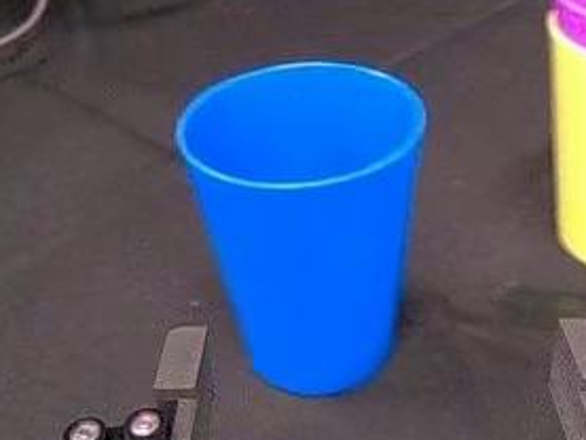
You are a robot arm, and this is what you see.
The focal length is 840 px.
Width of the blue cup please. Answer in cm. 5.4 cm
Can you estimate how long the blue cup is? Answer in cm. 9.2 cm
